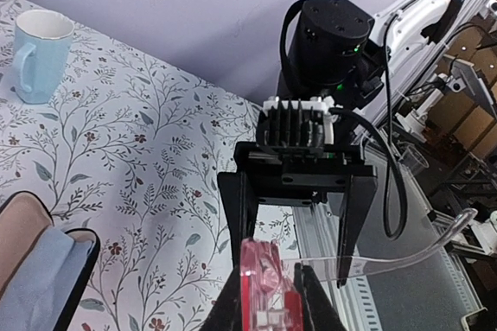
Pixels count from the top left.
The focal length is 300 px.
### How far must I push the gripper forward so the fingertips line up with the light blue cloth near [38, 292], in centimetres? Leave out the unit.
2.4

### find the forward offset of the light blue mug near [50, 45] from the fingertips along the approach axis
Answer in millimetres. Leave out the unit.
219

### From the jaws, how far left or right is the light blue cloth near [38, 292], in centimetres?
left by 18.8

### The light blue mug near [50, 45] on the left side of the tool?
Yes

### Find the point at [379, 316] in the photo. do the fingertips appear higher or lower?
Higher

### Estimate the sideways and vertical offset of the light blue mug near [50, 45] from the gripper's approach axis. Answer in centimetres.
left by 25.8; up by 5.9

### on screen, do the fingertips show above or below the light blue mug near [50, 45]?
Below

